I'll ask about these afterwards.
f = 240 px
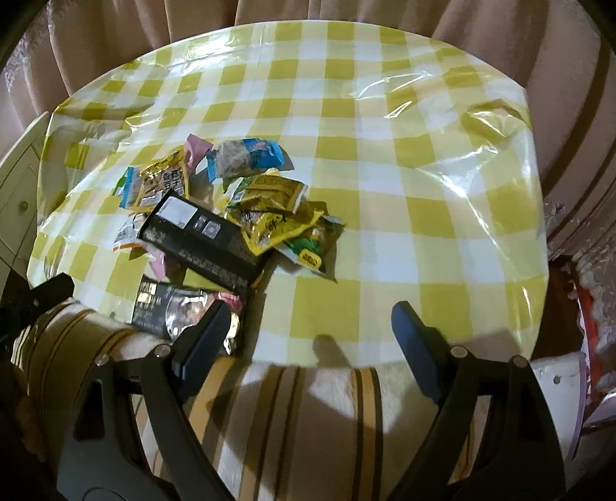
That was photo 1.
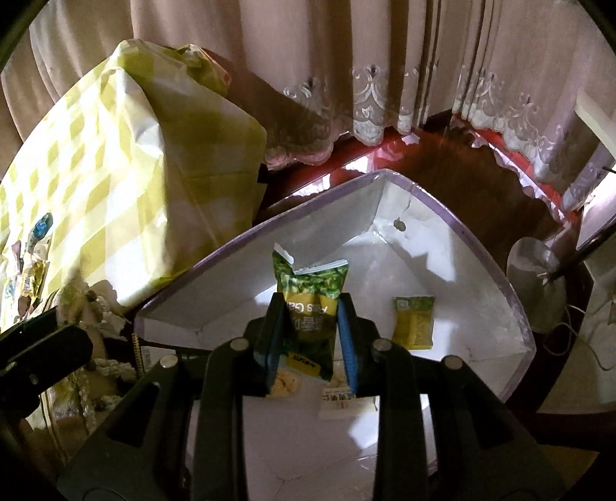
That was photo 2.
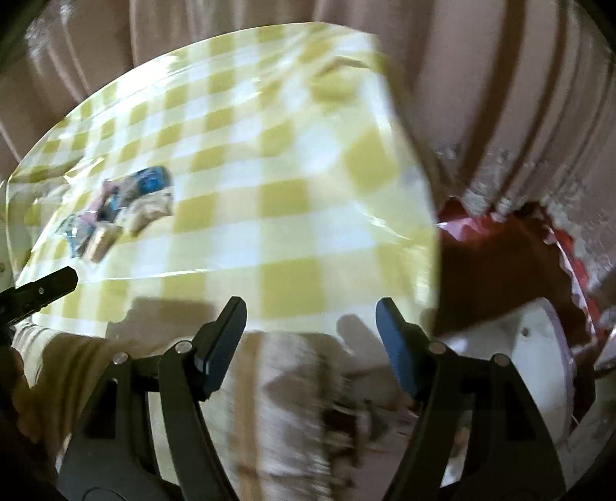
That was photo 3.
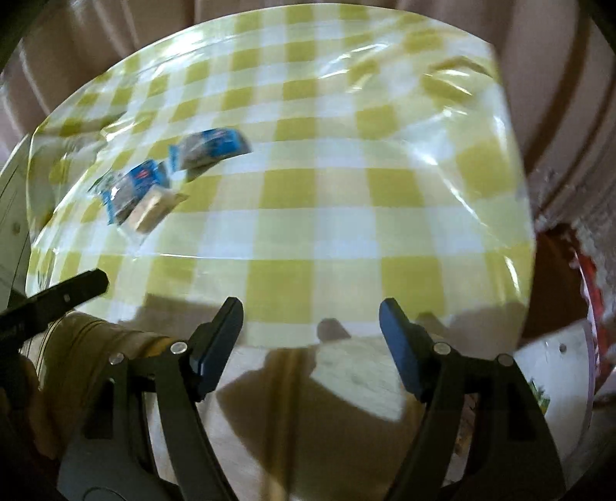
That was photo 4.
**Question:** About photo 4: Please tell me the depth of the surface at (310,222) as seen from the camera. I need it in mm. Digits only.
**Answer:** 215

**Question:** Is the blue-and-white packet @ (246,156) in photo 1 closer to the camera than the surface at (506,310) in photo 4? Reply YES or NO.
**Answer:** NO.

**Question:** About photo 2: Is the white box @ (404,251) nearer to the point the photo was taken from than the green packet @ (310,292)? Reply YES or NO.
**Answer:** NO.

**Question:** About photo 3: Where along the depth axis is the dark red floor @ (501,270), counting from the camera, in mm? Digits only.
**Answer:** 840

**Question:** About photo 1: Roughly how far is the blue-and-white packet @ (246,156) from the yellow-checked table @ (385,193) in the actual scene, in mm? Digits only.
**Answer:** 166

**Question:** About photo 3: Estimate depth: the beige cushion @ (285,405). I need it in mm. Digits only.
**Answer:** 152

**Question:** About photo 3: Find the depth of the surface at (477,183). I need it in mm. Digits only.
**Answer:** 730

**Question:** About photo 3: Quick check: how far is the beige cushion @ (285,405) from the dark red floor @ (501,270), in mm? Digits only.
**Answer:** 1145

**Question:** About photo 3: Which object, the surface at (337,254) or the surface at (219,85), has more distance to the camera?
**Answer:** surface at (219,85)

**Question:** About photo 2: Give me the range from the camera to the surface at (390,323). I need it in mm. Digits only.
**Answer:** 249

